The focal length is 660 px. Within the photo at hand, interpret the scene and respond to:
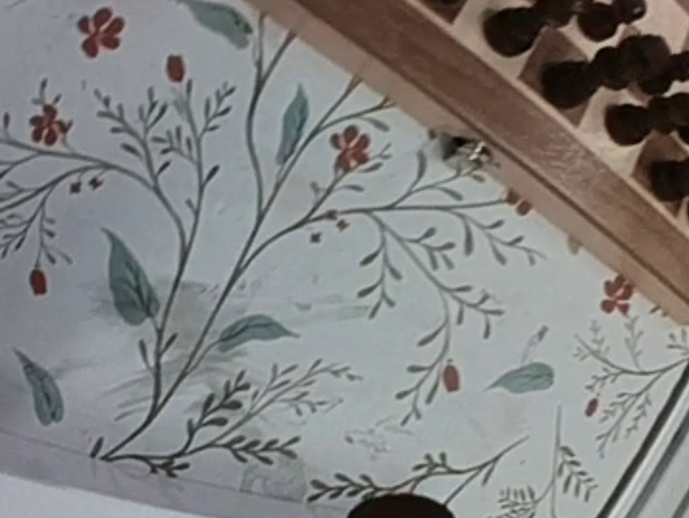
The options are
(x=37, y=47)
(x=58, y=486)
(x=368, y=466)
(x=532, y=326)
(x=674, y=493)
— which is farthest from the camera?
(x=674, y=493)

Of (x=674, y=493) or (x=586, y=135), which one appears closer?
(x=586, y=135)

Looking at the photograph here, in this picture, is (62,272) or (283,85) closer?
(62,272)

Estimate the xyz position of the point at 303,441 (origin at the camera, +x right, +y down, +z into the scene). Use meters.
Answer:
(-0.015, 0.063, 0.220)

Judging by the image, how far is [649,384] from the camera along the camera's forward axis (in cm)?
26.8

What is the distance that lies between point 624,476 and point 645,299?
0.080 meters

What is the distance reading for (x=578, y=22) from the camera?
23.1cm

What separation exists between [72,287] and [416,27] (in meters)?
0.141

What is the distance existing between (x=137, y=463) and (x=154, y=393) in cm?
2.4

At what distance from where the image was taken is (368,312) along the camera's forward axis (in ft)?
0.750

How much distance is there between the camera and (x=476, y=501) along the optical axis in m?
0.240

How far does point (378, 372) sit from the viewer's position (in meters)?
0.229

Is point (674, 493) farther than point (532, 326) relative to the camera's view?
Yes

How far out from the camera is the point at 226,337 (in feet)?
0.699

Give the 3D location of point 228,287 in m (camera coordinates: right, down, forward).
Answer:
(-0.038, 0.009, 0.214)

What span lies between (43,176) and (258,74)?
80 mm

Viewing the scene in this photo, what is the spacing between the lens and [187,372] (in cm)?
20.9

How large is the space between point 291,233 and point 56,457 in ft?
0.349

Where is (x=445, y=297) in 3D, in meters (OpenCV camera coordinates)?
(0.037, 0.014, 0.238)

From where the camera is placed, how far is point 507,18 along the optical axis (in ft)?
0.685

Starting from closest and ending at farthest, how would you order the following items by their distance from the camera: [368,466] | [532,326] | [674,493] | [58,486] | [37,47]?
[58,486] < [37,47] < [368,466] < [532,326] < [674,493]

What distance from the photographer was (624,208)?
23.6cm
